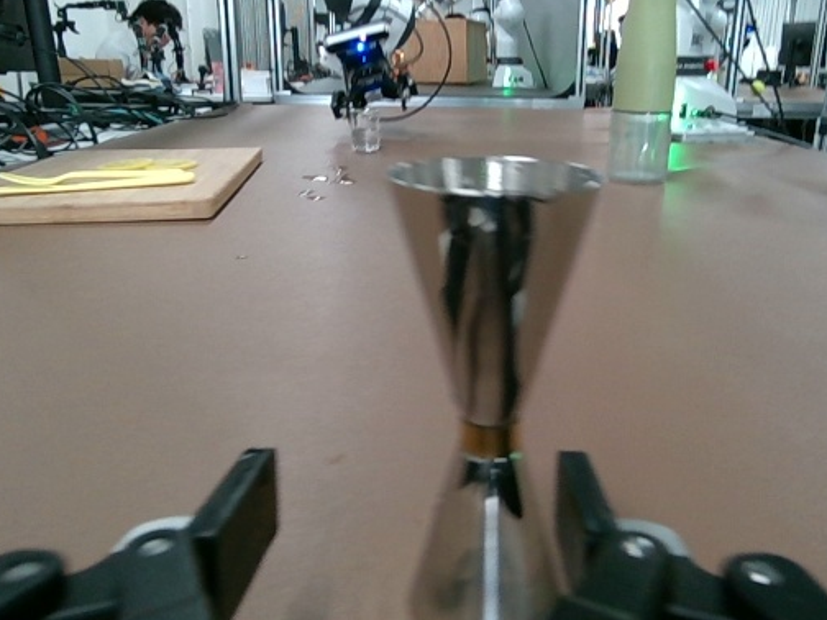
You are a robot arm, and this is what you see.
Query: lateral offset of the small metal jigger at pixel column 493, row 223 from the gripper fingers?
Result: 0.7 in to the right
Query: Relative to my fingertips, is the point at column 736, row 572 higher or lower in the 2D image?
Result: lower
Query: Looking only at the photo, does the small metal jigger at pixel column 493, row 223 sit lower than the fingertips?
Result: no
